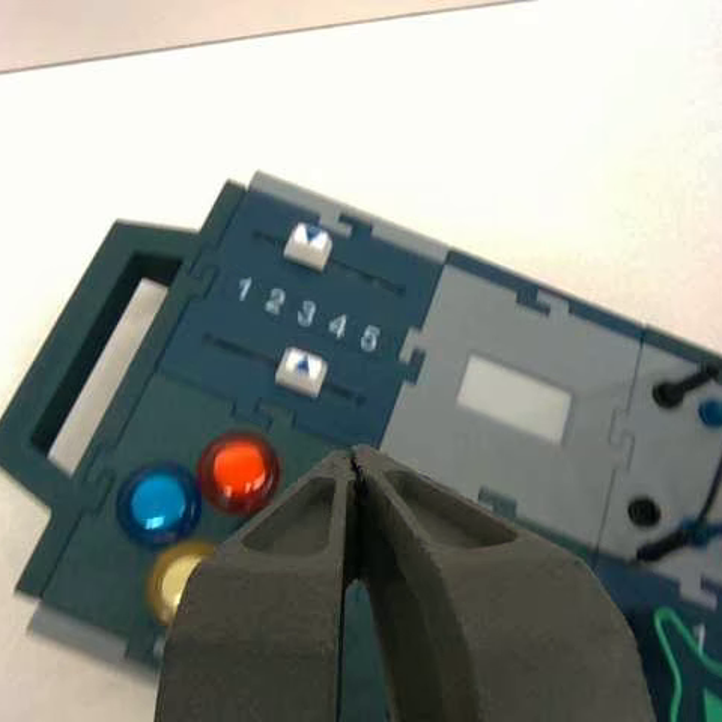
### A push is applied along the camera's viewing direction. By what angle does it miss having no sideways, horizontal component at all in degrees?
22°

